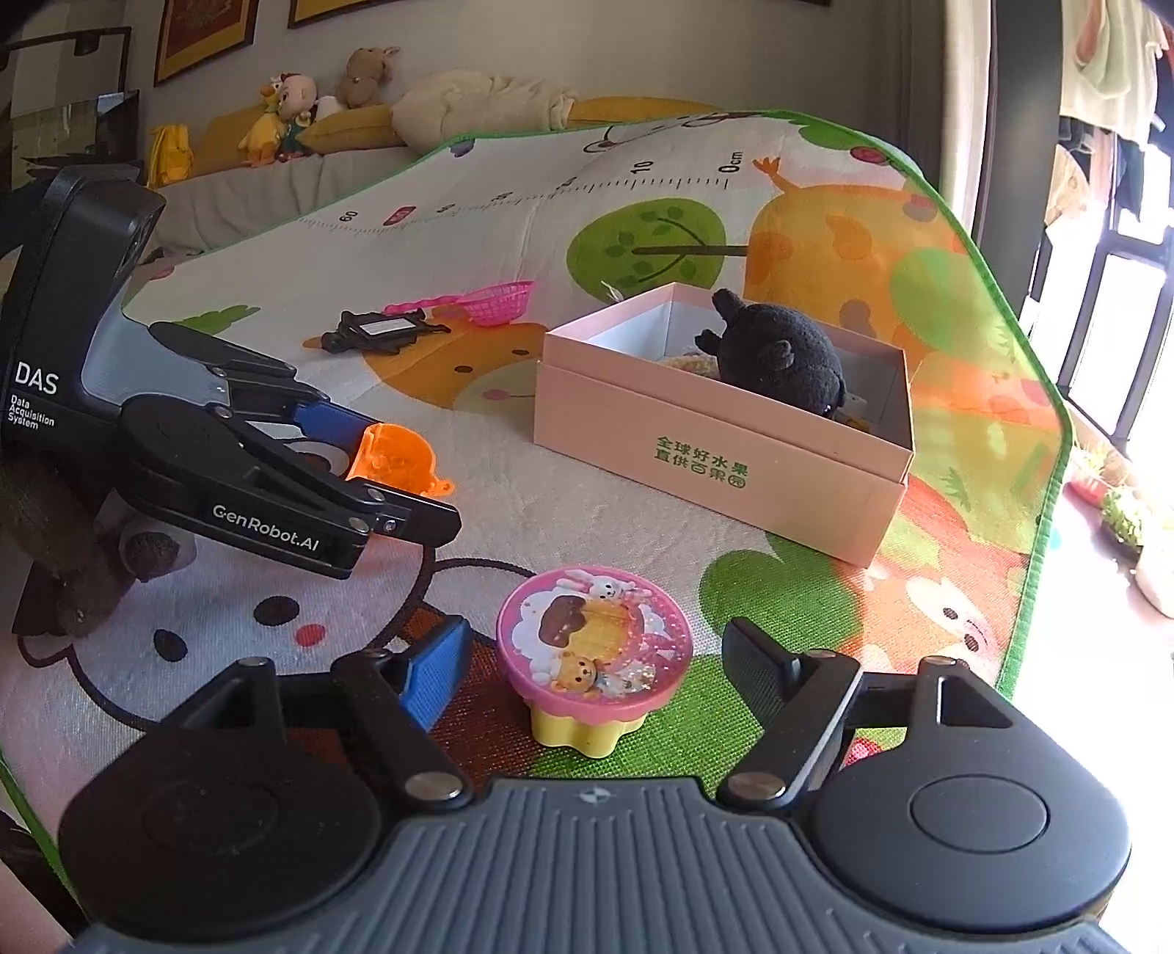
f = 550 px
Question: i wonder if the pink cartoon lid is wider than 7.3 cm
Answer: No.

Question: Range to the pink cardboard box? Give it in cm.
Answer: 24.8

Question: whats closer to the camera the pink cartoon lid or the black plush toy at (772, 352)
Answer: pink cartoon lid

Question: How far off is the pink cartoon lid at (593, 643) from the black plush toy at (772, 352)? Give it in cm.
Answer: 19.3

